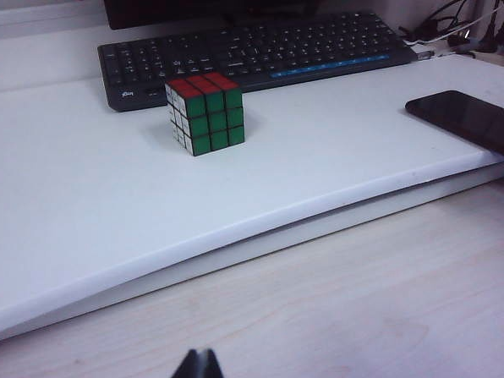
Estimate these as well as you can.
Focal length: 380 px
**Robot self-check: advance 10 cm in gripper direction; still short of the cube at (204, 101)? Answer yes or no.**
yes

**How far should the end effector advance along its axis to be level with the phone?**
31.1 cm

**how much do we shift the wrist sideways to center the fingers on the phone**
23.5 cm right

